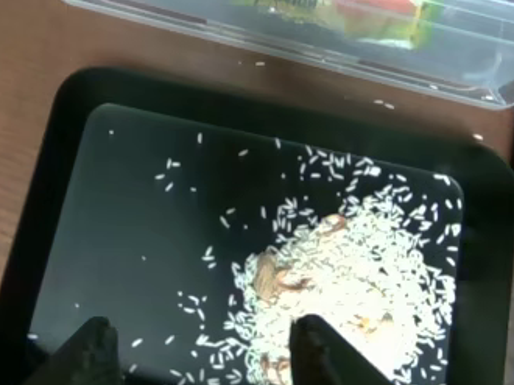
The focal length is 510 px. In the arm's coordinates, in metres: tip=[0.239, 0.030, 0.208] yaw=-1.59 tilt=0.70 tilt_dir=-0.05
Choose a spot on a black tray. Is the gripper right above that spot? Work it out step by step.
Black tray: pixel (123, 113)
Where the gripper would land: (183, 306)
Offset right in the picture ≈ -0.041 m
Offset up in the picture ≈ 0.121 m
Picture right, in the arm's axes = (cos(yaw), sin(yaw)) = (cos(-1.59), sin(-1.59)) = (-0.019, -1.000)
Picture up, in the arm's axes = (-sin(yaw), cos(yaw)) = (1.000, -0.019)
Move = offset right × picture right + offset up × picture up = -0.041 × (-0.019, -1.000) + 0.121 × (1.000, -0.019) = (0.122, 0.039) m
Goal = tip + move = (0.239, 0.030) + (0.122, 0.039) = (0.361, 0.069) m
Length of the move = √(0.122² + 0.039²) = 0.128 m
Lined up (within 0.02 m)? 0.128 ≥ 0.02, so no
